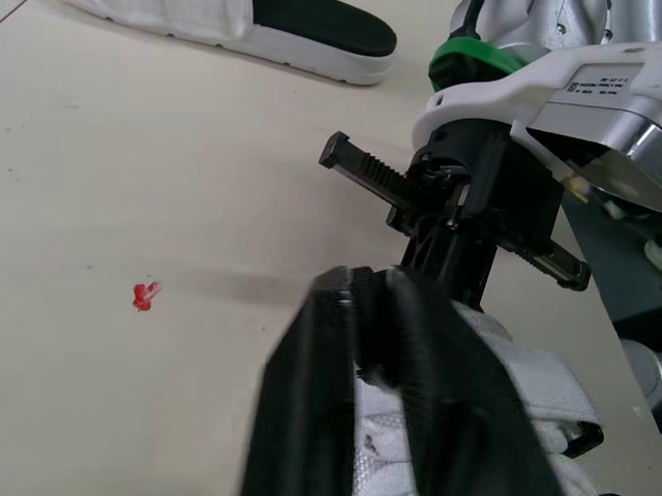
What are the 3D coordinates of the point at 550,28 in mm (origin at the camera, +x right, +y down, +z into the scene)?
(82, -83, 151)

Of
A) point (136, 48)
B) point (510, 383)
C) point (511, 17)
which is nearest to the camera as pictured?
point (510, 383)

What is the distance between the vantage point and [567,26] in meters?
0.15

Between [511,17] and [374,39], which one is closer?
[511,17]

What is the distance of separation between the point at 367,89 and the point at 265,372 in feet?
0.92

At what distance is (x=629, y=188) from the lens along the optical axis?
4.76 inches

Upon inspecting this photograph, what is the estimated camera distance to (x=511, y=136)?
0.14 m

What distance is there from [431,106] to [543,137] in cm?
5.0

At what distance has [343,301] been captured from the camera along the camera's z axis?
0.08m

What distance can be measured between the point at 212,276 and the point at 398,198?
0.287ft

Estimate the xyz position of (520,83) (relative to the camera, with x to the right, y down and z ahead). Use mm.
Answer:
(62, -54, 132)

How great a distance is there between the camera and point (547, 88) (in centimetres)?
12.5

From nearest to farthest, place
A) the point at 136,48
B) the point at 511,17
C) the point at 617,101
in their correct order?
the point at 617,101
the point at 511,17
the point at 136,48

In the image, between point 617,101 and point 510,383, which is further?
point 617,101

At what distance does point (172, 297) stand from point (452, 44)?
154mm

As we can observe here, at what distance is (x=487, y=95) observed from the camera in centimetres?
14.2

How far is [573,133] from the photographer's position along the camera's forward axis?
0.378ft

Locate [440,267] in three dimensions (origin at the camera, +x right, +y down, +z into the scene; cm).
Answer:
(3.7, 0.7, 14.0)

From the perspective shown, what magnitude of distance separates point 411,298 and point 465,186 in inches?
3.24

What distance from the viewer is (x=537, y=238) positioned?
0.14 m

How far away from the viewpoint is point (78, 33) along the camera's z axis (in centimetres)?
25.2

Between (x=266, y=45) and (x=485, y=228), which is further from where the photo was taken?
(x=266, y=45)

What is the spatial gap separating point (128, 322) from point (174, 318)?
0.02 m
